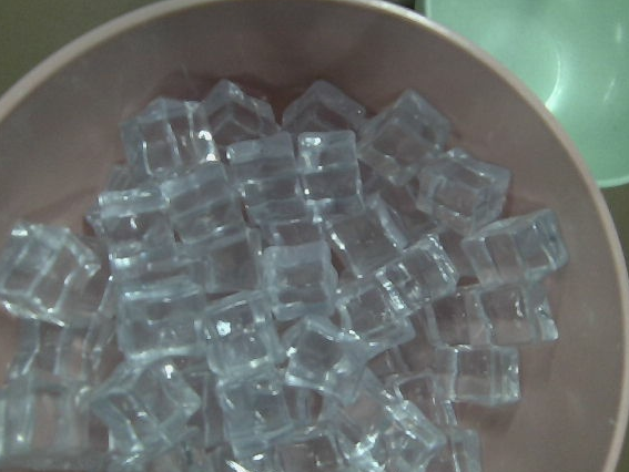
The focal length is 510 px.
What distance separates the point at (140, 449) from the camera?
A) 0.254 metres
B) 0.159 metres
B
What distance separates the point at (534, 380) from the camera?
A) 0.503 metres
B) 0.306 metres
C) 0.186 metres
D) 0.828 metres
C
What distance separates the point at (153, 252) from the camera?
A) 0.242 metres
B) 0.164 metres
B
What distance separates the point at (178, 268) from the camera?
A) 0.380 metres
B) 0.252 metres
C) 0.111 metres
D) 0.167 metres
D
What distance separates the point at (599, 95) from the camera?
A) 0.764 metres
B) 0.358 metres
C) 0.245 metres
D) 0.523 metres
C
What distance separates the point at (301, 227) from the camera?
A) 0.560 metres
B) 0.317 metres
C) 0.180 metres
C
